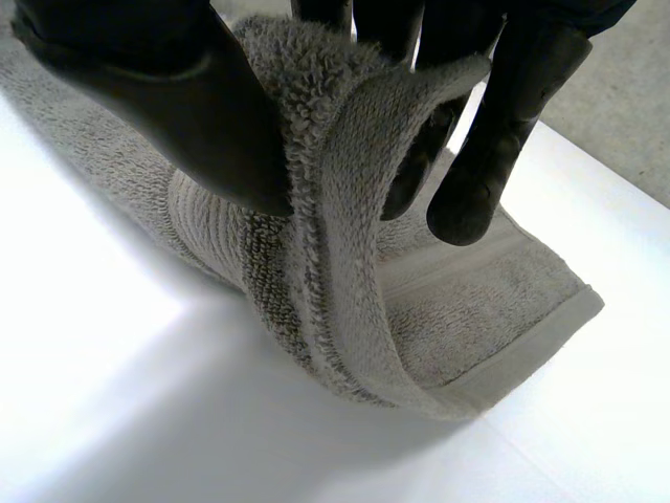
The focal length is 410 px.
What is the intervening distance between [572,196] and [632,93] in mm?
188

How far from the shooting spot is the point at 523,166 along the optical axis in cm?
50.5

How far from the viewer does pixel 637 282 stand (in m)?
0.420

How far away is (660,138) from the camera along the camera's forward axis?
0.548m

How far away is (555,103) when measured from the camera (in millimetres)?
601

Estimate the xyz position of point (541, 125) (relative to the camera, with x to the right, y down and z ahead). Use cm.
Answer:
(31.3, -18.3, 61.0)

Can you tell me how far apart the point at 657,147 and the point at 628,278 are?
252 mm

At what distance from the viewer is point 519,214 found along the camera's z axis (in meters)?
0.434

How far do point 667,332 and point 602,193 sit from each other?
221 millimetres

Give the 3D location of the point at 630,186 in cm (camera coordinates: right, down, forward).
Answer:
(42.2, -8.8, 57.6)

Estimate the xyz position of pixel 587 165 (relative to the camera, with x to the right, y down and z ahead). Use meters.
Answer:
(0.359, -0.116, 0.572)

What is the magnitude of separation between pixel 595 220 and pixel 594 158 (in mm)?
169

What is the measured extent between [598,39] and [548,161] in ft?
0.593

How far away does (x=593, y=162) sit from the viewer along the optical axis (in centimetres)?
58.5

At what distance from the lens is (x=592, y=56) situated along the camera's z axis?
55.6cm

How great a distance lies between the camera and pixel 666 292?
0.422m

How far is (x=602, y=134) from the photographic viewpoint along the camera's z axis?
584 millimetres
